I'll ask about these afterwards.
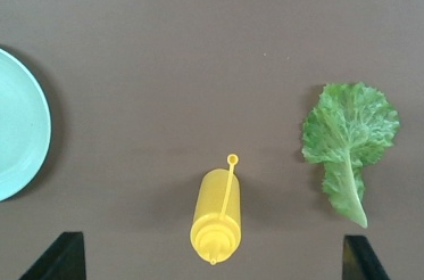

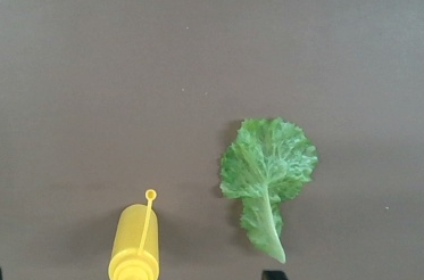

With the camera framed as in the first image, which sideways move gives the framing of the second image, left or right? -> Right.
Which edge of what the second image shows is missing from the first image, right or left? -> Right.
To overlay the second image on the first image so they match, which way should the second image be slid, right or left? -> Right.
